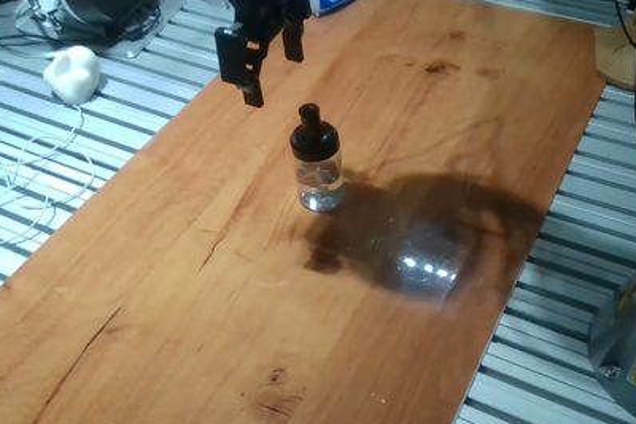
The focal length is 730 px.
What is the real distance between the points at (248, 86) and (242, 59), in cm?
4.2
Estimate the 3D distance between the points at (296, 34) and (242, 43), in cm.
11.5
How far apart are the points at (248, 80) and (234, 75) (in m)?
0.022
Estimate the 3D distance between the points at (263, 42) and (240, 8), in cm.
4.2
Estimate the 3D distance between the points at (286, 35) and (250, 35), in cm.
9.7
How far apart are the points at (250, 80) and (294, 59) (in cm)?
10.6
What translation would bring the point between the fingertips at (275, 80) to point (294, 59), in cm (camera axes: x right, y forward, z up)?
1.9, 2.4, 2.9
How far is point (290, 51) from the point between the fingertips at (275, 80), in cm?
4.4
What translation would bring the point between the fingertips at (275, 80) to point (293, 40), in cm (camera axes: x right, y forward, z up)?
2.0, 0.4, 4.7
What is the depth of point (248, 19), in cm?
73.8
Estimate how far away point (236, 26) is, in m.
0.735
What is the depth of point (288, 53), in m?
0.860
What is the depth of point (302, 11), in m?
0.829
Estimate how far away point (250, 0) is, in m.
0.722
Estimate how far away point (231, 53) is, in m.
0.735
